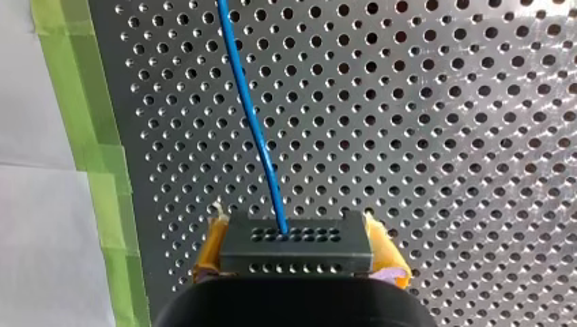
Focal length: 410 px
Measured in 3D, the distance from the spot at pixel <57, 220> to the spot at pixel <17, 290> is 13.8 cm.
Checking the spot at pixel <17, 290> against the spot at pixel <128, 17>, the one with less depth is the spot at pixel <128, 17>.
Judging by eye, the spot at pixel <34, 198> is 40.0 cm from the camera.
The distance from the camera to the spot at pixel <57, 220> exceeds that to the spot at pixel <281, 158> by 6.3 cm.
